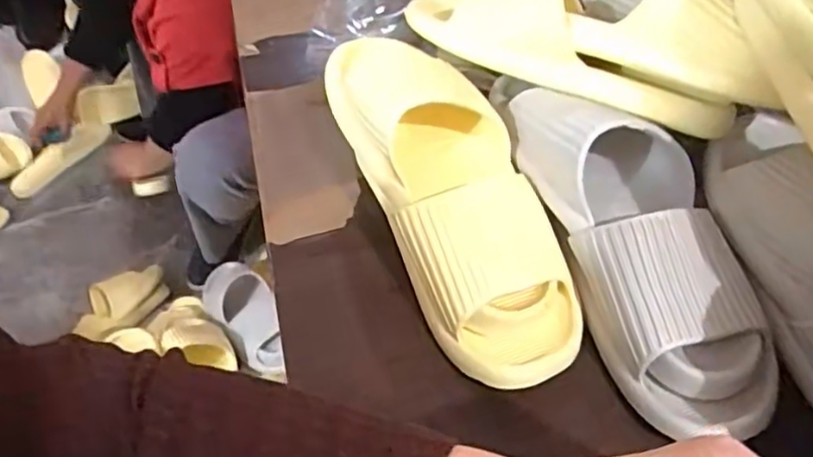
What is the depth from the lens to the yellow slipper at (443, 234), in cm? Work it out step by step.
Edge pixels: (380, 37), (538, 385)
Physical span across the line of sight ≈ 26.3 cm
Apparent span = √((538 − 380)² + (385 − 37)²) = 382 px
Focal length ≈ 670 px
Depth = focal length × physical span ÷ apparent span = 670 × 26.3 ÷ 382 = 46.1 cm
